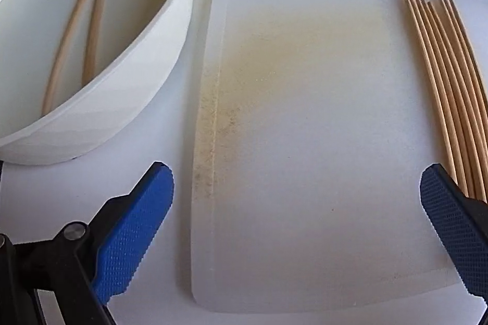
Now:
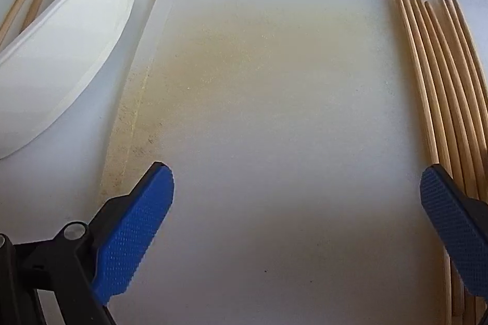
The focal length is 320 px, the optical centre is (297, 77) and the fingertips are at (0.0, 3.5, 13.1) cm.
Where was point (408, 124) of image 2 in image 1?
[422, 117]
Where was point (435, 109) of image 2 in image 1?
[444, 100]
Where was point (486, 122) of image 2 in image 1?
[482, 108]
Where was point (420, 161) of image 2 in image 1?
[433, 151]
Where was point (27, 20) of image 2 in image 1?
[92, 28]
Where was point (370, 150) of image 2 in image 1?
[390, 143]
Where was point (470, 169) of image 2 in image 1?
[475, 156]
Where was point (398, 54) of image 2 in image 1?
[410, 51]
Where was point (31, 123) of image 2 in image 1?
[121, 118]
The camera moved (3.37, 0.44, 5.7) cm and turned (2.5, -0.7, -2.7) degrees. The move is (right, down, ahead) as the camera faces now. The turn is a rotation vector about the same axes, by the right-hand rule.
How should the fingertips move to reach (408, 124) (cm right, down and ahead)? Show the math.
In image 1: (422, 117)
Lens distortion: too large to triangulate
Depth by eye ≈ 17.2 cm
Right of the camera ≈ 6.3 cm
Down from the camera ≈ 2.7 cm
Offset = (right, down, depth) - fingertips = (6.3, 2.7, 17.2) - (0.0, 3.5, 13.1) = (6.3, -0.8, 4.1) cm
If I closed now, would that point be between the fingertips? no
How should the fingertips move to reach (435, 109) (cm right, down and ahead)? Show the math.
In image 1: (444, 100)
Lens distortion: noticeable, but triangulation still works here
With the camera's turn undone = (444, 100) rotated by (-2.5, 0.7, 2.7) degrees = (448, 121)
Parallax in x = 448 - 435 = 13 px
Pixels from centre = 448 - 297 = 151 px
Depth = (focal length × move right - pixels from centre × move ahead) / parallax = (320 × 3.37 - 151 × 5.7) / 13 = (1078.4 - 860.7) / 13 = 217.7 / 13 = 16.7 cm
Right of the camera ≈ 7.8 cm
Down from the camera ≈ 1.8 cm
Offset = (right, down, depth) - fingertips = (7.8, 1.8, 16.7) - (0.0, 3.5, 13.1) = (7.8, -1.7, 3.6) cm
If I closed now, would that point be between the fingertips? no
